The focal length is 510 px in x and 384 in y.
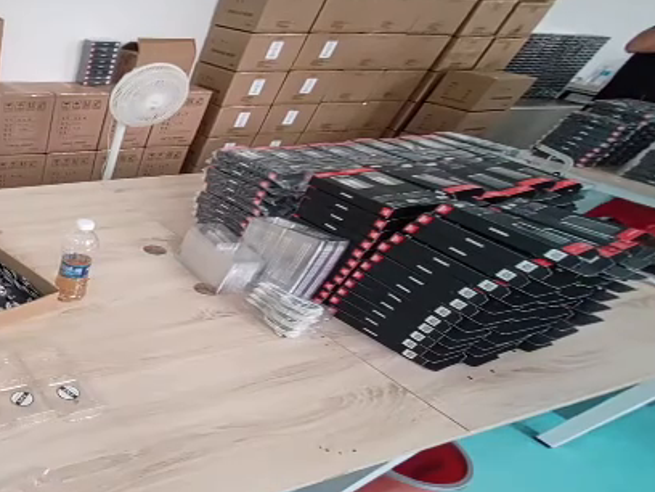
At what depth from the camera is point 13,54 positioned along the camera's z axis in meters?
2.303

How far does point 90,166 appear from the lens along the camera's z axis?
277.0 centimetres

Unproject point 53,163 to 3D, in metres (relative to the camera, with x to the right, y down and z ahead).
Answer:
(-1.260, -0.645, 2.608)

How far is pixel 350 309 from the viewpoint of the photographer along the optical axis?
1211 mm

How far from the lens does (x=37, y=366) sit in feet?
2.415

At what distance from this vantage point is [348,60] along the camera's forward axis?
3.689m

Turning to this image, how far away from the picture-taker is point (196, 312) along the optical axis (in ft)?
3.478

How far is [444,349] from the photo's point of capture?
1.127m

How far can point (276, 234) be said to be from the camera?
114.3 cm

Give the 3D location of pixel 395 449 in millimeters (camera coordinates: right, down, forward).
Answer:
(103, 401, 921)

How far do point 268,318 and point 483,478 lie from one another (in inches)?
54.92

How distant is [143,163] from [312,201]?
7.431 ft

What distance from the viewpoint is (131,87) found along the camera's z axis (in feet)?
6.299

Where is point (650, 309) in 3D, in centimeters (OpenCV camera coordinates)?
(61.5, 20.6, 170.8)
